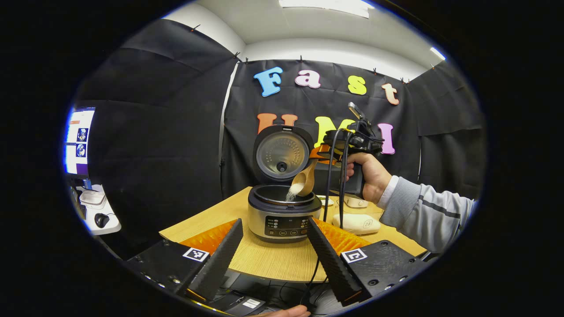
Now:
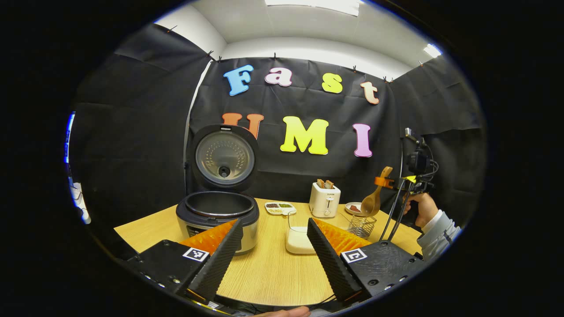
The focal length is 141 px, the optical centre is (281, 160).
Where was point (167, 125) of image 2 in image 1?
[202, 125]
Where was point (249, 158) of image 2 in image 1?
[304, 155]
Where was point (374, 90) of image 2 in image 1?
[394, 91]
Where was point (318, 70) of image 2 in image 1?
[343, 72]
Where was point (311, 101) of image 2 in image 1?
[339, 102]
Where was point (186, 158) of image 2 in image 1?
[222, 156]
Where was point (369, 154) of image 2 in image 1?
[392, 151]
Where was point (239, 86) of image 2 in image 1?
[271, 87]
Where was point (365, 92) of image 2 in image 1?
[386, 93]
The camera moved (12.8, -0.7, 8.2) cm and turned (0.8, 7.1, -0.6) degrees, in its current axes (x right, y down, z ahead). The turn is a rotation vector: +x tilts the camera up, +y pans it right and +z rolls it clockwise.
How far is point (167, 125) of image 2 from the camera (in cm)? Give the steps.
In image 1: (202, 125)
Lens distortion: too large to triangulate
Estimated depth ≈ 70.2 cm
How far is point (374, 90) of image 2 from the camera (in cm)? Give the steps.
In image 1: (394, 91)
Lens distortion: too large to triangulate
Estimated depth ≈ 88.2 cm
